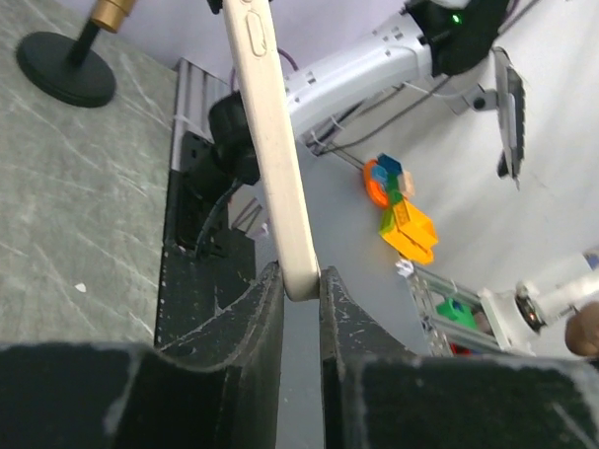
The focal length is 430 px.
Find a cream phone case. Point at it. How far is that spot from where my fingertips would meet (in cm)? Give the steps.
Where the fingertips would meet: pixel (304, 271), depth: about 14.9 cm
Cream phone case: pixel (248, 17), depth: about 11.7 cm
Forward = object depth - fingertip depth = 11.7 - 14.9 = -3.2 cm
Right of the fingertips: about -1.4 cm
Down from the fingertips: about -7.4 cm
Distance = sqrt(forward^2 + right^2 + down^2) = sqrt((-3.2)^2 + (-1.4)^2 + (-7.4)^2) = 8.2 cm
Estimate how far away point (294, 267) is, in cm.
13.2
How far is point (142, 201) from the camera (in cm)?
49.1
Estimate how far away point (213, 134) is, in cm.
49.4
